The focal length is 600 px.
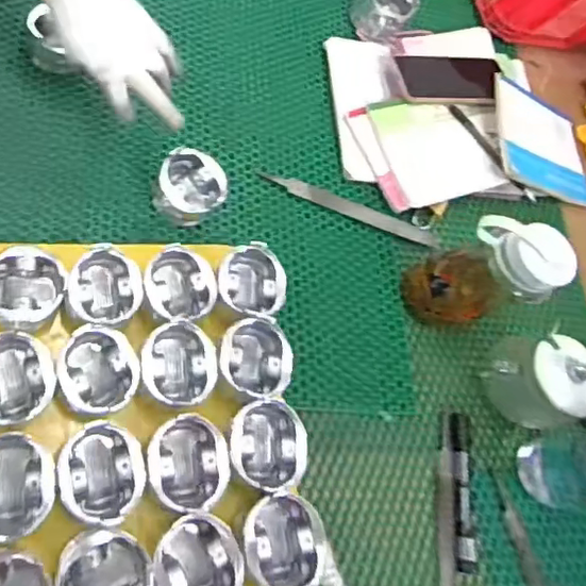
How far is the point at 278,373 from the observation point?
1.921ft

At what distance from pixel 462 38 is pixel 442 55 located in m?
0.036

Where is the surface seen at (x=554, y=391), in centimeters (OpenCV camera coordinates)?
(24.9, 8.5, 70.0)

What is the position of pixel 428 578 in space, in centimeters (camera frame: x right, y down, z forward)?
(11.7, 26.0, 69.0)

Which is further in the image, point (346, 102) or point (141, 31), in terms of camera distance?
point (346, 102)

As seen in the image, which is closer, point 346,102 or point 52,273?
point 52,273

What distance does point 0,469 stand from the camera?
19.61 inches

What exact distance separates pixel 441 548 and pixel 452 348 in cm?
20.0

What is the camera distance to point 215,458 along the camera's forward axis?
54.4 centimetres

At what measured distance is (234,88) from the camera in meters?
0.717

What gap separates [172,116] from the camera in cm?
55.5

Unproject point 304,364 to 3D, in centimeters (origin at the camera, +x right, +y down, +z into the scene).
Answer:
(0.6, 6.7, 67.4)

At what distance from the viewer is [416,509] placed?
2.295ft

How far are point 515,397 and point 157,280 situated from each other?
1.313 ft

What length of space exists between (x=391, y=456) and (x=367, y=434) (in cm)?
3.3

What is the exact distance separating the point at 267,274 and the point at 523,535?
36.9cm

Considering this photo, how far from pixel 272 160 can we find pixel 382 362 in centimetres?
25.4

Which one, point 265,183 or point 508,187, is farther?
point 508,187

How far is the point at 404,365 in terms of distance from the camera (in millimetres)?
723

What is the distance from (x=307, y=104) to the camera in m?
0.756

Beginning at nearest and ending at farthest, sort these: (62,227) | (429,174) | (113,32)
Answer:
(113,32)
(62,227)
(429,174)

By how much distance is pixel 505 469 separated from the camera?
0.751 m

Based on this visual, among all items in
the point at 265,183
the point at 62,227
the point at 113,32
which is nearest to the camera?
the point at 113,32
